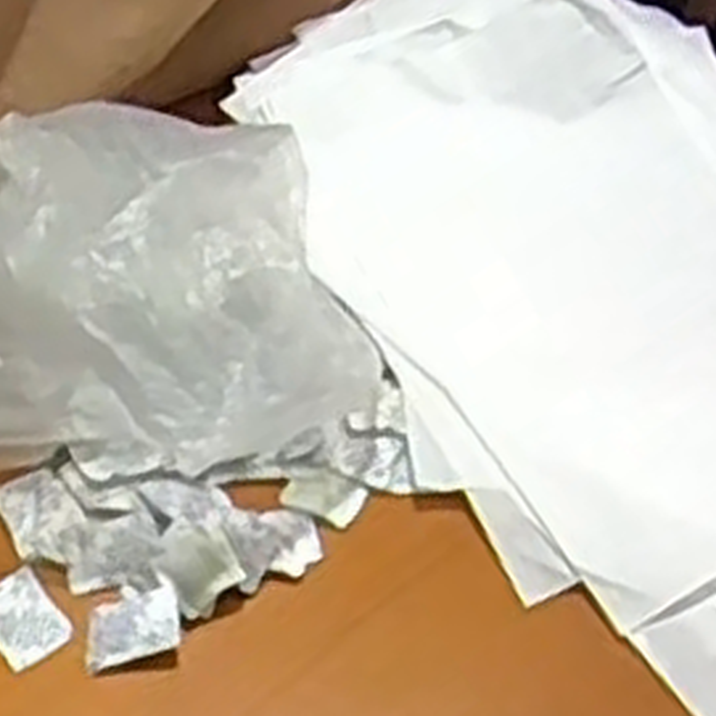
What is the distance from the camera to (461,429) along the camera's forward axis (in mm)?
726

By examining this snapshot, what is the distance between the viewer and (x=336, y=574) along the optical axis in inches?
27.13

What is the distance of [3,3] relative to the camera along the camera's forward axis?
2.362 feet

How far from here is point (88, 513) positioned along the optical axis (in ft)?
2.27

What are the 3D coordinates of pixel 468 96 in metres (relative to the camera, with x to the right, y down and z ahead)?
(0.062, -0.145, 0.857)

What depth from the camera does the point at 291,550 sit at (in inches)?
27.16

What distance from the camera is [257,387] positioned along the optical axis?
0.65 m

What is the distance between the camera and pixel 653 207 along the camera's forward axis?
0.84 metres

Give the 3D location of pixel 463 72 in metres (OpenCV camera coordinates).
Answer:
(0.058, -0.158, 0.854)

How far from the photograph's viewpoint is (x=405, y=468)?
0.72m

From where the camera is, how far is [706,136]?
2.802 ft

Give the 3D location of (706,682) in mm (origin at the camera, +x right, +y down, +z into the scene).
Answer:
(145, 134, 662)
